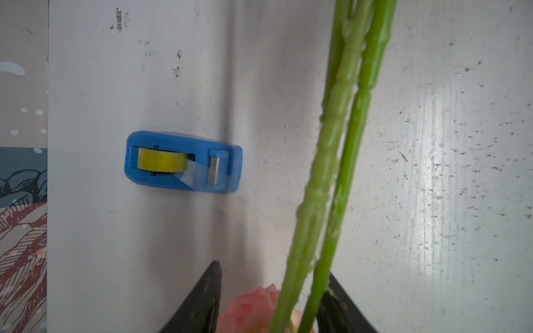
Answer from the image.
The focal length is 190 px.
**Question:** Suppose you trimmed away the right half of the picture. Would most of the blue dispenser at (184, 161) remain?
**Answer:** yes

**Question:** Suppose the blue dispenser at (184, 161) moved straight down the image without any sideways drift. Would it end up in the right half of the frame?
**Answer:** no

